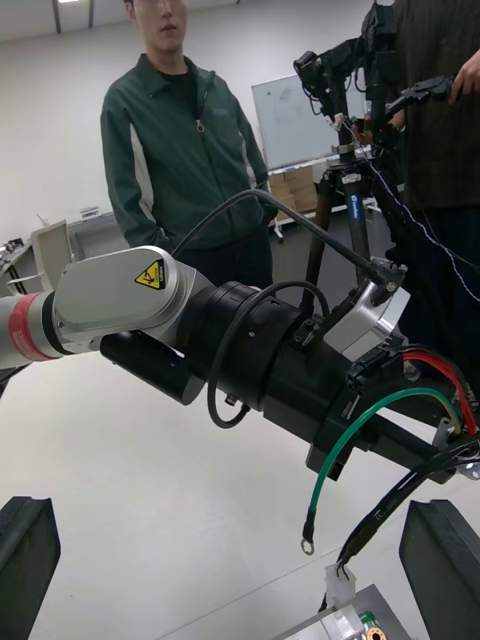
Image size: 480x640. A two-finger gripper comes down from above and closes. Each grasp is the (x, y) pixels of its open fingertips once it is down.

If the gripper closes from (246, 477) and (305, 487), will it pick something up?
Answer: No

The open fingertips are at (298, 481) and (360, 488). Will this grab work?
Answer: No

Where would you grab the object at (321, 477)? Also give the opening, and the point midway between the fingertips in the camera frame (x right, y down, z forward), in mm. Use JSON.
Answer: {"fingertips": [[297, 495], [353, 503]], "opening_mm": 37, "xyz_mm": [59, 116, 255]}

